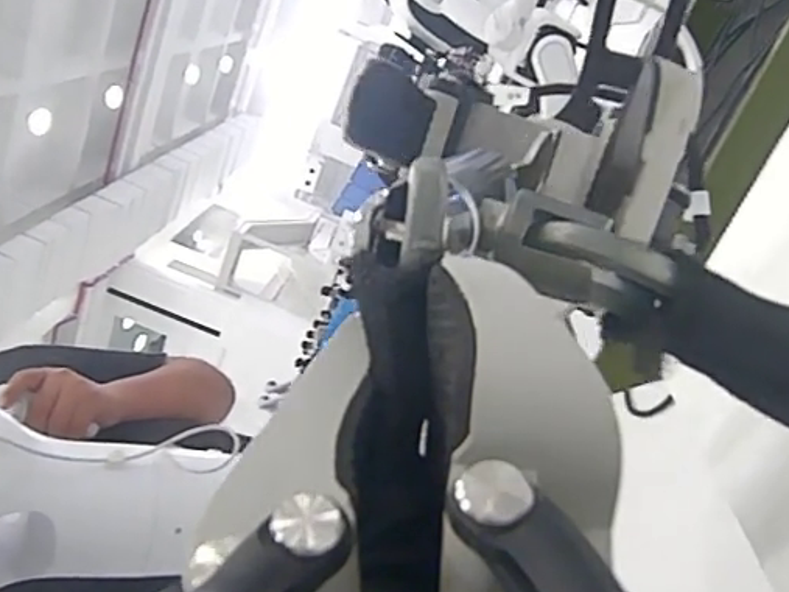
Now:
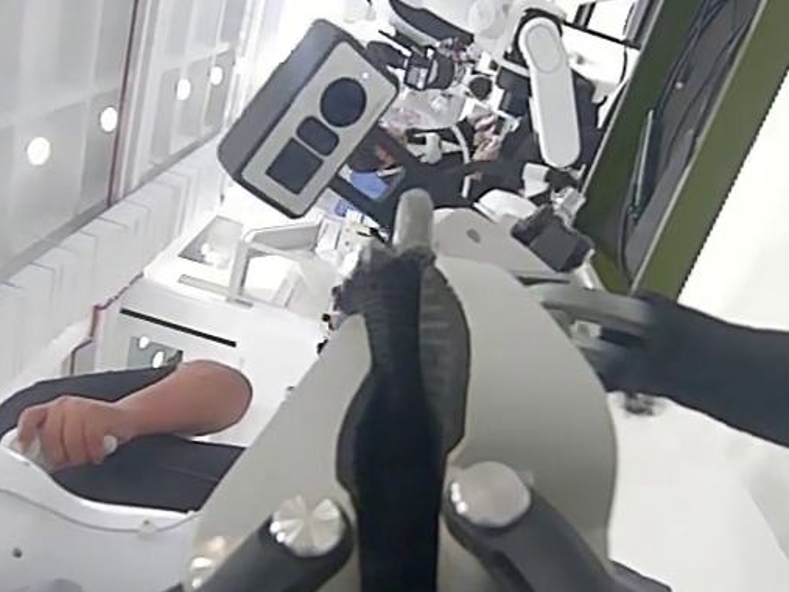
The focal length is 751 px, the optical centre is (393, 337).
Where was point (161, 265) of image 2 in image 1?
[152, 248]
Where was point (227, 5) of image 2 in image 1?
out of view
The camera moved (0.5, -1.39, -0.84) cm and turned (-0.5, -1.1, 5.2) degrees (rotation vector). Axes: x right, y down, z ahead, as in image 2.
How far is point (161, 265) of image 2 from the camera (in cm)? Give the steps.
In image 1: (152, 248)
Lens distortion: small
Corrected for the turn = (152, 248) rotated by (0.5, 1.1, -5.2) degrees = (160, 263)
Parallax in y = 263 − 265 = -2 px, too small to triangulate
Depth by eye ≈ 654.3 cm
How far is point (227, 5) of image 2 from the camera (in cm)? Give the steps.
In image 1: out of view, so can't triangulate
Depth by eye ≈ 646.9 cm
